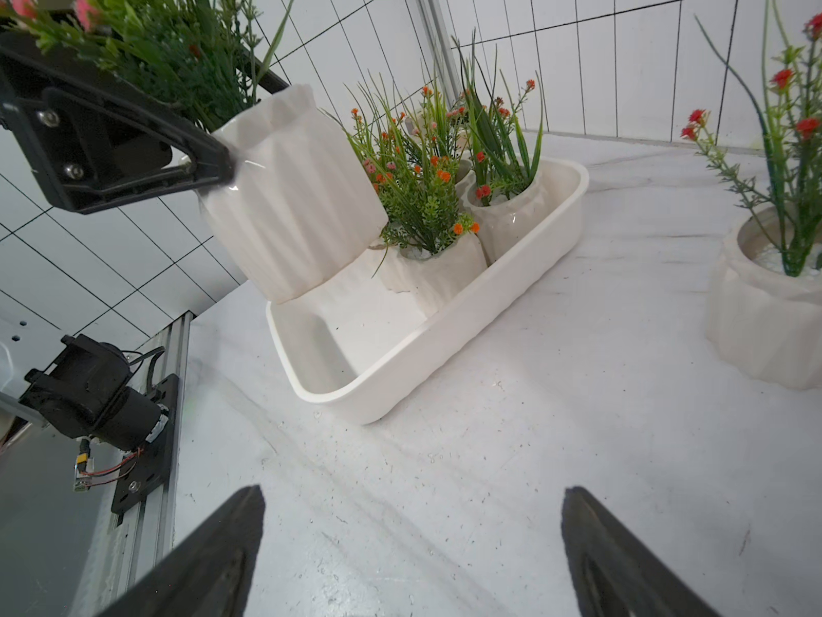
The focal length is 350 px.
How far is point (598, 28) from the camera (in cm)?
45.4
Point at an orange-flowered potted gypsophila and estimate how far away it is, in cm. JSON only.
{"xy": [813, 292], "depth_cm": 17.9}
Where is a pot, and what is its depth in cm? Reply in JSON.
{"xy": [296, 217], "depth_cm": 17.3}
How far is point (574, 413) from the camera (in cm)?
26.4
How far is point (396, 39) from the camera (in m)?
0.694
